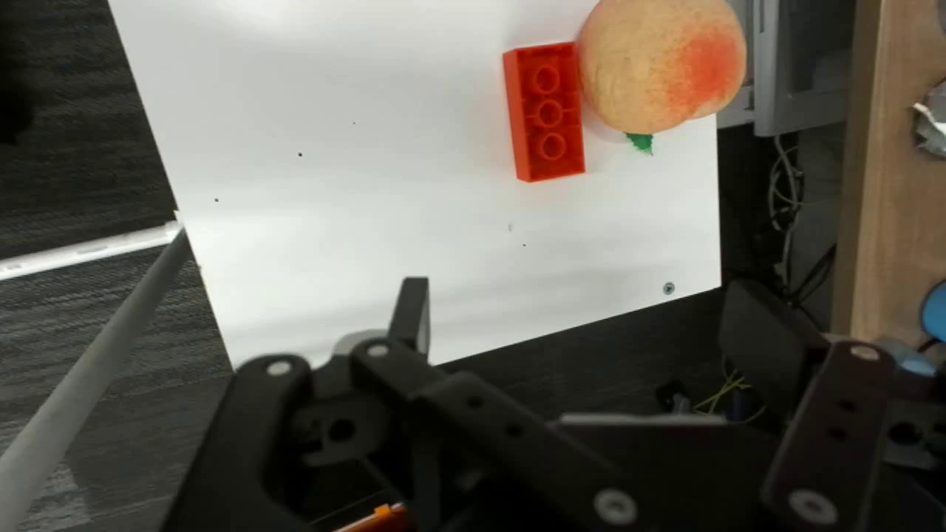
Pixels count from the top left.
**In this image, is the red block located at [548, 111] narrower than 70 millimetres? (yes/no)**
Yes.

**What's the biggest dimension of the red block located at [548, 111]? Measure in millimetres.**
65

**How far back from the lens is the red block located at [548, 111]? Measure in millimetres.**
277

